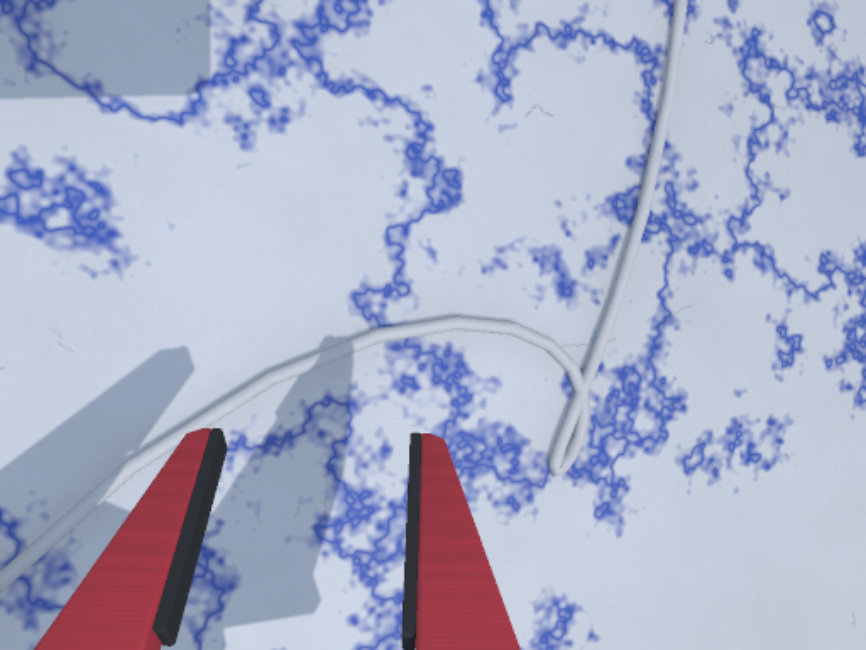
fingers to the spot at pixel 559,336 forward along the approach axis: 5.7 centimeters.
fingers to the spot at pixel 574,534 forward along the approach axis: 2.1 centimeters.
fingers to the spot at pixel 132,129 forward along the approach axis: 6.7 centimeters.
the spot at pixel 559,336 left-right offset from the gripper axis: 5.3 centimeters right.
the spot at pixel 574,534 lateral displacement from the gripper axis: 5.8 centimeters right.
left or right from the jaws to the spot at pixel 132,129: Left.
